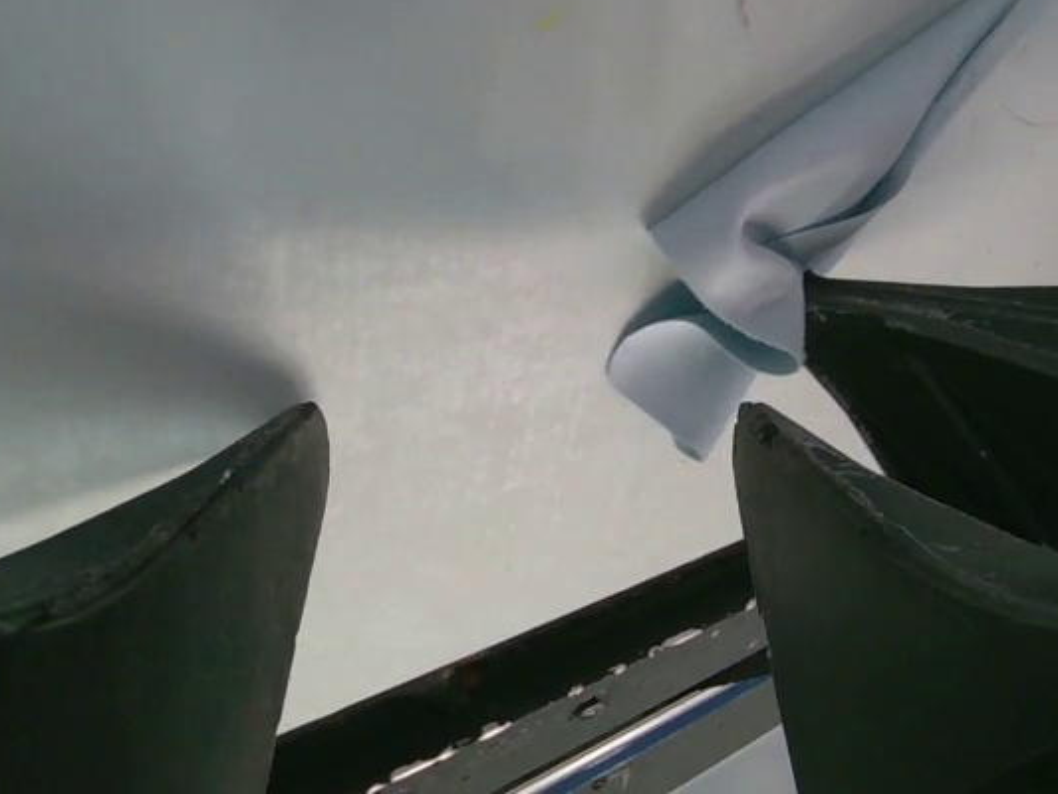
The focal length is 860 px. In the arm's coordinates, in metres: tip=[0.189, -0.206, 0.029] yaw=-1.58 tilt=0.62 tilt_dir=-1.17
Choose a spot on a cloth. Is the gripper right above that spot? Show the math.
Cloth: pixel (767, 239)
Where the gripper would land: (462, 351)
Error right in the picture ≈ 0.078 m
Error up in the picture ≈ 0.001 m
Picture right, in the arm's axes = (cos(yaw), sin(yaw)) = (cos(-1.58), sin(-1.58)) = (-0.009, -1.000)
Picture up, in the arm's axes = (-sin(yaw), cos(yaw)) = (1.000, -0.009)
Move = error right × picture right + error up × picture up = 0.078 × (-0.009, -1.000) + 0.001 × (1.000, -0.009) = (0.000, -0.078) m
New position = tip + move = (0.189, -0.206) + (0.000, -0.078) = (0.189, -0.284) m
Distance to move = √(0.000² + (-0.078)²) = 0.078 m
Lined up (within 0.02 m)? 0.078 ≥ 0.02, so no
